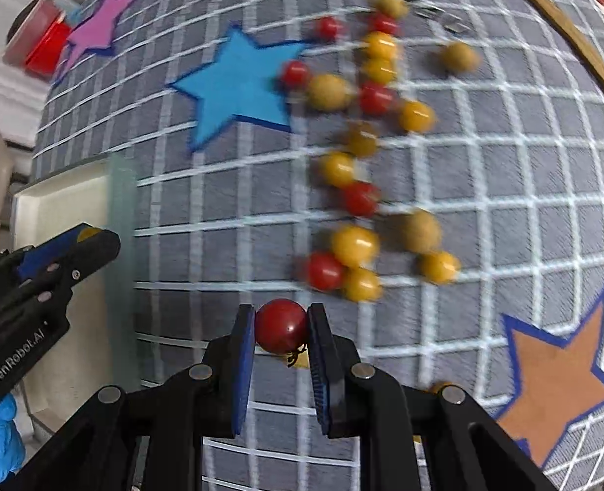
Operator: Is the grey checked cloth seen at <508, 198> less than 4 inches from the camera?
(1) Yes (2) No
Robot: 2
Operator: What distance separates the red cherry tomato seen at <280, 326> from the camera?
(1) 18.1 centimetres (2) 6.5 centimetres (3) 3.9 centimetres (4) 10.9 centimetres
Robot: 4
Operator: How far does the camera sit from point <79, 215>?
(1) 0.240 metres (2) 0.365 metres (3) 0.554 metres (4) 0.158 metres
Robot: 1
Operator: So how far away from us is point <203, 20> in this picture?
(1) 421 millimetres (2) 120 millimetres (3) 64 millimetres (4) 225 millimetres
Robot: 4
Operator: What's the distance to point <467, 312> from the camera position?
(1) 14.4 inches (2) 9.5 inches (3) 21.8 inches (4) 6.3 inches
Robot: 4
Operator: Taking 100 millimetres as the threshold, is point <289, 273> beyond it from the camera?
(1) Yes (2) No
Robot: 1
